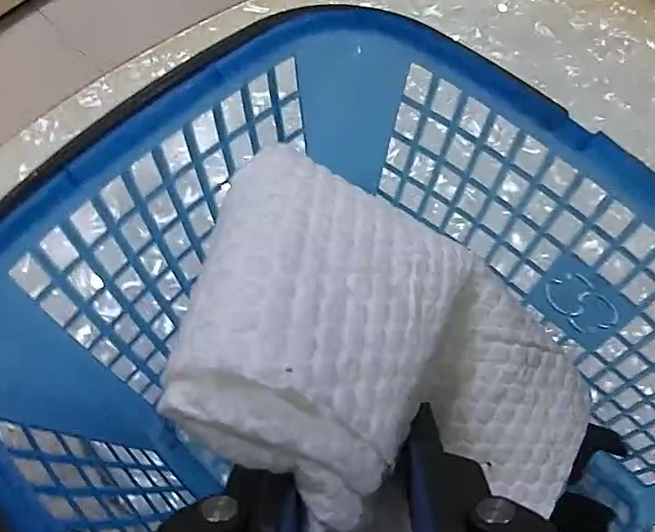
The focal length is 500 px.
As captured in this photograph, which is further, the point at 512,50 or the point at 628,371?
the point at 512,50

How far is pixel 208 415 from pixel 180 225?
3.72 inches

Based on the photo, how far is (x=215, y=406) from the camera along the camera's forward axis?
0.08m

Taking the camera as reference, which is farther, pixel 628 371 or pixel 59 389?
pixel 628 371

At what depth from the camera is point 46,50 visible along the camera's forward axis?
39.42 inches

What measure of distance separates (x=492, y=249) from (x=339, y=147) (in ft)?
0.23

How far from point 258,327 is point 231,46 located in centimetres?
9.6

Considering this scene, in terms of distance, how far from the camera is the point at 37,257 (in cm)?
11.5

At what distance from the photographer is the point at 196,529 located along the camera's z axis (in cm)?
6.9

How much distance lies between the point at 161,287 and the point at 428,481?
0.12 m

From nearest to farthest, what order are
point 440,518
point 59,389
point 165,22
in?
point 440,518 < point 59,389 < point 165,22

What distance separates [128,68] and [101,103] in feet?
0.12

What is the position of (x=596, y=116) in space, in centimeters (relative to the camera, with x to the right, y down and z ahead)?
(19.7, -11.2, 31.9)

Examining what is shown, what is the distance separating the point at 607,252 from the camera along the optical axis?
143 millimetres

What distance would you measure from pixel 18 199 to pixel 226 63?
0.07 m

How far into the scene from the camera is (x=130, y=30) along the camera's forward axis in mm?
1031

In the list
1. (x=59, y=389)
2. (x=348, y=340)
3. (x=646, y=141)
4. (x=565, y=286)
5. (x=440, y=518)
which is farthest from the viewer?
(x=646, y=141)

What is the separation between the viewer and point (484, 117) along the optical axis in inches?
5.84

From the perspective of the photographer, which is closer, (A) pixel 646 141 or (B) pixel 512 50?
(A) pixel 646 141

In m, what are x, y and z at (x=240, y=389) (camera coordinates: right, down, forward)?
(-0.014, 0.020, 0.077)

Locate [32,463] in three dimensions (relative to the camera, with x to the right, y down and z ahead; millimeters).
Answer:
(-71, 46, 97)

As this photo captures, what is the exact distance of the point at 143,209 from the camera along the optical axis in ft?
0.45

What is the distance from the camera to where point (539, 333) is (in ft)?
0.41
